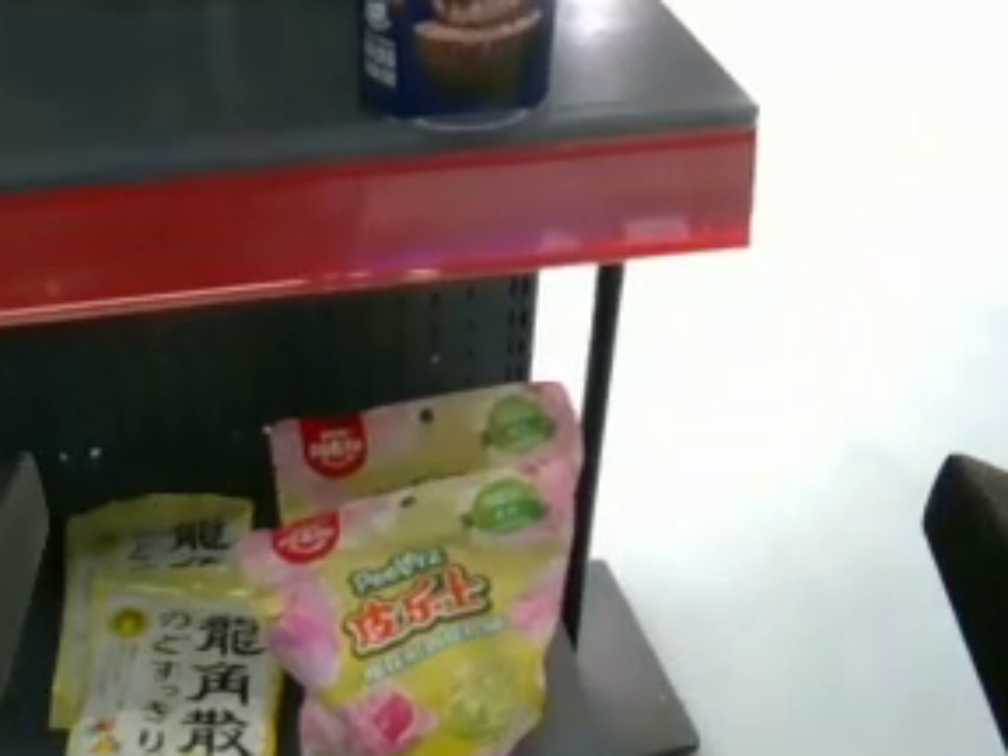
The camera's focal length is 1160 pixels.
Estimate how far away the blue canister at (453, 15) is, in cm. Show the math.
True size ~ 6.2 cm
Edge pixels: (365, 15), (554, 15)
Size in pixels = 554 - 365 = 189 px
Distance = focal length * true size / size in pixels = 1160 * 6.2 / 189 = 38.1 cm
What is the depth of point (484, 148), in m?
0.39
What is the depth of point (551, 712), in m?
0.75
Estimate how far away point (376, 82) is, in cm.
39.0
